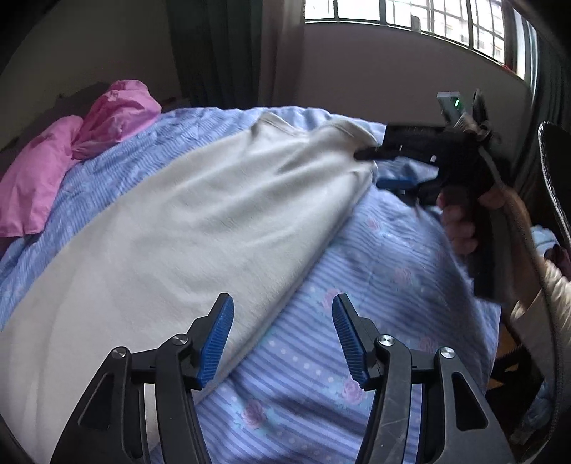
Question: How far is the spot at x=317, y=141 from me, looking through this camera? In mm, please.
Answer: 278 millimetres

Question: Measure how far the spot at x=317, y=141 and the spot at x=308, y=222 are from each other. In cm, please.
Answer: 14.3 centimetres

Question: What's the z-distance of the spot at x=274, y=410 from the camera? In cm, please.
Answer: 10.6 centimetres

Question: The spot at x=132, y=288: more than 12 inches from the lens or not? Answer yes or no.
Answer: no

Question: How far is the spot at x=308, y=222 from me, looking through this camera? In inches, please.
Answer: 8.1 inches

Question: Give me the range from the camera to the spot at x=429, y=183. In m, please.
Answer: 0.209 metres

